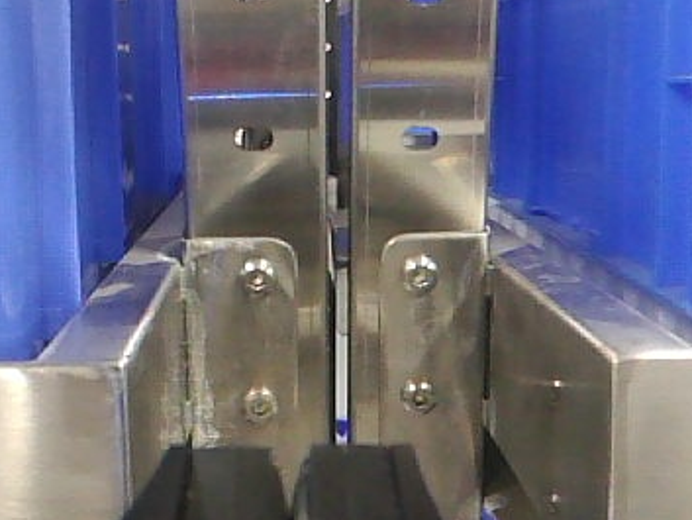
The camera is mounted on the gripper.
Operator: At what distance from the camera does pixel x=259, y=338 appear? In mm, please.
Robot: 349 millimeters
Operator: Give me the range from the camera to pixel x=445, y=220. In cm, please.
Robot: 35.4 centimeters
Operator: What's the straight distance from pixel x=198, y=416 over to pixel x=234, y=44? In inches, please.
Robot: 5.3 inches
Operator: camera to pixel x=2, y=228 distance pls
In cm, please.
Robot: 25.7 centimeters
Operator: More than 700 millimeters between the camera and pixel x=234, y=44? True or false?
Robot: false
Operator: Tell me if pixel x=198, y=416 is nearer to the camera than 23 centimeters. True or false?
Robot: false
